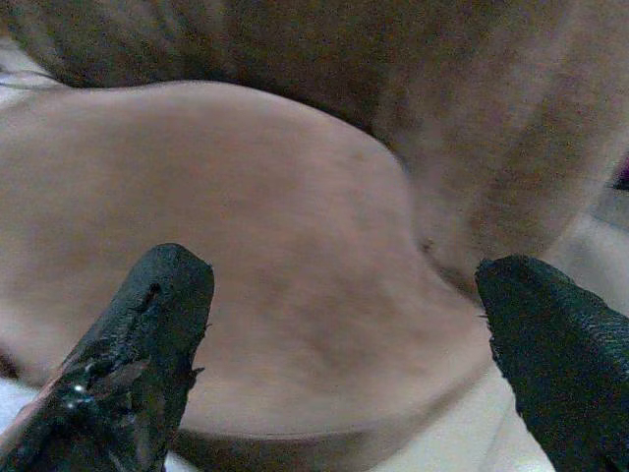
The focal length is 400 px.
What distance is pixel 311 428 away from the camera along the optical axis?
0.304 metres

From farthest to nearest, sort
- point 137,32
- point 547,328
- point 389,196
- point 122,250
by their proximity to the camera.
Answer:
point 137,32, point 389,196, point 122,250, point 547,328

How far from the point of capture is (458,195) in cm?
39.1

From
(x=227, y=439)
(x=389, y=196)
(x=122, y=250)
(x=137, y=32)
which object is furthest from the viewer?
(x=137, y=32)

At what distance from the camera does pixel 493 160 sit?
13.51 inches

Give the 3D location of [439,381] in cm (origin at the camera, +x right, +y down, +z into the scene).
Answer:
(10.7, 12.7, 34.1)

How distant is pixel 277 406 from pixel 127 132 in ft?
1.301

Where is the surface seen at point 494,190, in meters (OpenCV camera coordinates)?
(0.153, -0.036, 0.340)

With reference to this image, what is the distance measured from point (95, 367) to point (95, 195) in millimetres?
421

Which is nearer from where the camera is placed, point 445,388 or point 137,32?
point 445,388

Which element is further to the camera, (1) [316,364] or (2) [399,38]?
(2) [399,38]

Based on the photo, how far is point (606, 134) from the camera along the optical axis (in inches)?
10.80

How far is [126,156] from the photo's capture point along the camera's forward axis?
47.2cm

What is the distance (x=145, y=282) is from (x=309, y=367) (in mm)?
263

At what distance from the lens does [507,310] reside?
0.304 ft

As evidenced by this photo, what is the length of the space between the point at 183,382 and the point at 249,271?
29.2 cm

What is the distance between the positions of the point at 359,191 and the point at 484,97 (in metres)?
0.167

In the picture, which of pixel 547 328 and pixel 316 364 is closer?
pixel 547 328

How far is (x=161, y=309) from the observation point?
0.073m

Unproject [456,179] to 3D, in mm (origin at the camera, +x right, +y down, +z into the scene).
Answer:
(141, -53, 398)

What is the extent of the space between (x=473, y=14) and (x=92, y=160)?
456 millimetres

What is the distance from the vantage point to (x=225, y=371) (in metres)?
0.313

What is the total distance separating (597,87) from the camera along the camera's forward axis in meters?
0.278
